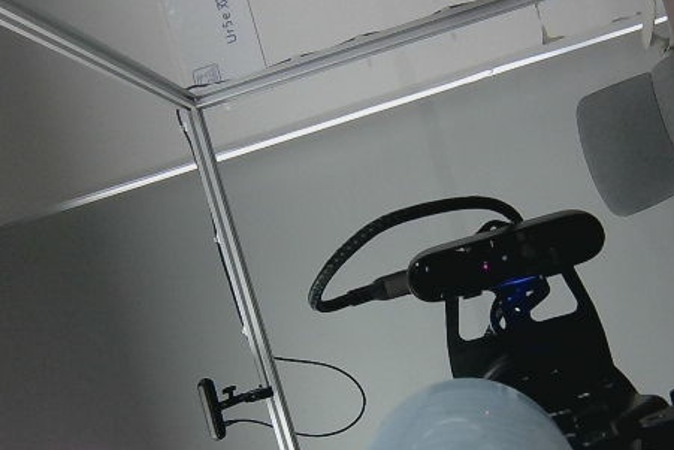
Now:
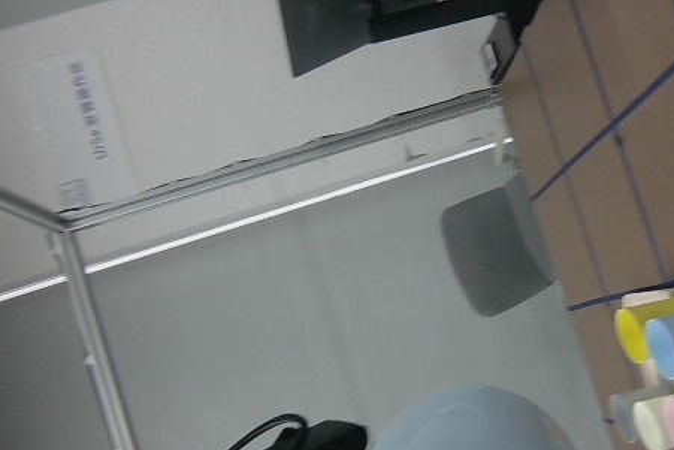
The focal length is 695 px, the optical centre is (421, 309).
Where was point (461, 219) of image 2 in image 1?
[599, 107]
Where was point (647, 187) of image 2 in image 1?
out of view
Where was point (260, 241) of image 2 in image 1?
[385, 130]
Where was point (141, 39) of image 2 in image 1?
out of view
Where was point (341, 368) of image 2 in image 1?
hidden
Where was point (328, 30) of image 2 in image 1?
out of view
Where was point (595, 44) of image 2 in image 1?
out of view
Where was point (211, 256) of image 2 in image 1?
[336, 145]
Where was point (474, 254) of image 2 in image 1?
[611, 147]
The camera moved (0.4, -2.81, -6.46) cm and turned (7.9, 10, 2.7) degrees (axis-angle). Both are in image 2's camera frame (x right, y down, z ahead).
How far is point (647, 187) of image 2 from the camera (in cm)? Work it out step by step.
Same point in image 1: out of view, so can't triangulate
Depth ≈ 93.3 cm
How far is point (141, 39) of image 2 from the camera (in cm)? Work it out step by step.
Same point in image 1: out of view, so can't triangulate
Depth ≈ 254.4 cm
